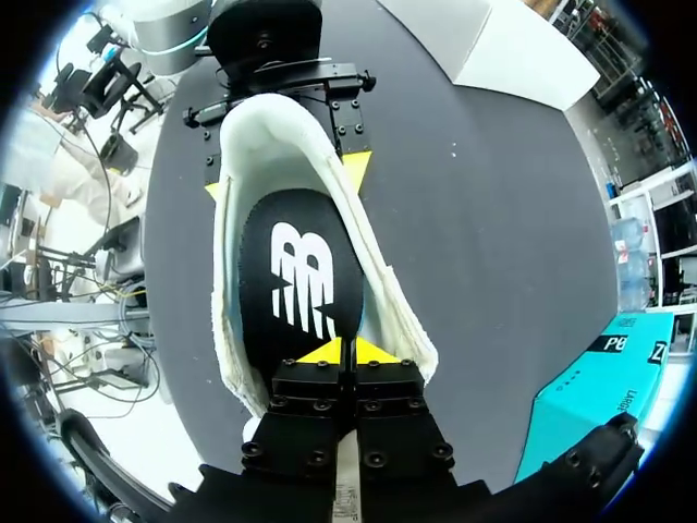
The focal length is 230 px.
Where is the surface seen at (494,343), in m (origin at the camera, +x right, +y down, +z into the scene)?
(0.140, 0.084, 0.180)

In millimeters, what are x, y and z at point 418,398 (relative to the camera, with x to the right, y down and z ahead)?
(25, 51, 70)

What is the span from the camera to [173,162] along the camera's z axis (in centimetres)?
19.6

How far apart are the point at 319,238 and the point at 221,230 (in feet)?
0.17

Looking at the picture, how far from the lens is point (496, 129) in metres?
0.21

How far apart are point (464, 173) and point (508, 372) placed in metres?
0.21

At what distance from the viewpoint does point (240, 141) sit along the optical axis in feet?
0.28

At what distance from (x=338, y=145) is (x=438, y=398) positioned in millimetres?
227

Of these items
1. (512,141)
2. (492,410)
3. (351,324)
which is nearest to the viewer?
(351,324)

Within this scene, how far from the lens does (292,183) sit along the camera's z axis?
11.7cm

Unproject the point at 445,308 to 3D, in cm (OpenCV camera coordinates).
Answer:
(8.2, 4.5, 18.3)

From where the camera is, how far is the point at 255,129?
0.08 meters

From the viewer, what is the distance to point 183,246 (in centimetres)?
18.3

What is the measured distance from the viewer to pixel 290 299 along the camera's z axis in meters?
0.12

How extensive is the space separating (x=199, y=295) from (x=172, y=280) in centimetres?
4.0

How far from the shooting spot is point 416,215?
7.59 inches

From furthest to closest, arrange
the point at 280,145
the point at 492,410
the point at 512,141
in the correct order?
the point at 512,141, the point at 492,410, the point at 280,145

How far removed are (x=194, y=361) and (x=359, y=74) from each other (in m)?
0.29

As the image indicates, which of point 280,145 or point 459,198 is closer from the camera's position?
point 280,145

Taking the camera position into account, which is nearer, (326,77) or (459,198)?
(326,77)

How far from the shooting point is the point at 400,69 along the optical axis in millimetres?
220

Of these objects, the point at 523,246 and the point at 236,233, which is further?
the point at 523,246

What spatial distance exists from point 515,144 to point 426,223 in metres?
0.19
